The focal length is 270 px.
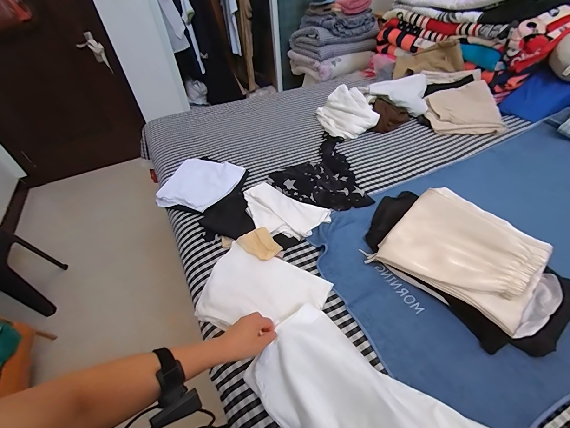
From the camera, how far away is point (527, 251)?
645 mm

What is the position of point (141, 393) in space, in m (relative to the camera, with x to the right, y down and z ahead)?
(-0.200, 0.249, 0.380)

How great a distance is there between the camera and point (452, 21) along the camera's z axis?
147.6 centimetres

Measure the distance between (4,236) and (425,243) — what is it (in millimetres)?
1804

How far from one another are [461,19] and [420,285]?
5.008ft

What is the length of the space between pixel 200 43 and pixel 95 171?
1431 mm

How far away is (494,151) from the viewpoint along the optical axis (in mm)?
1153

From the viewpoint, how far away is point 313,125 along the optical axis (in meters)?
1.49

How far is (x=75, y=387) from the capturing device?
0.32m

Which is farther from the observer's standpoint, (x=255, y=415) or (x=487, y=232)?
(x=487, y=232)

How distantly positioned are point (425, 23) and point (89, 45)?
2.17 m

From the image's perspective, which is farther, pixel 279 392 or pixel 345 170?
pixel 345 170

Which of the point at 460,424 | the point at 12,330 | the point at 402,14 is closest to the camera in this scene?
the point at 460,424

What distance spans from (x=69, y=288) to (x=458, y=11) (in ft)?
8.77

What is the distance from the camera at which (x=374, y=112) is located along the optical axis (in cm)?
126.1

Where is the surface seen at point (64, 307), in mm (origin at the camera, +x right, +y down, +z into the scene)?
(-1243, 527, 1540)

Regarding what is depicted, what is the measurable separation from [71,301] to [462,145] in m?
2.20

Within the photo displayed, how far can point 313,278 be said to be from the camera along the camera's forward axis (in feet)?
2.34

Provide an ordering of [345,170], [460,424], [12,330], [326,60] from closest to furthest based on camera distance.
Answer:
[460,424] < [345,170] < [12,330] < [326,60]

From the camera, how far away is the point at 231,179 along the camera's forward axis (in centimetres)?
102.1

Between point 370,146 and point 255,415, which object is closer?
point 255,415

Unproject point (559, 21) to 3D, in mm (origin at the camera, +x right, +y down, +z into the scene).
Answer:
(1277, -895, 1266)

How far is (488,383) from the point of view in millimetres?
553
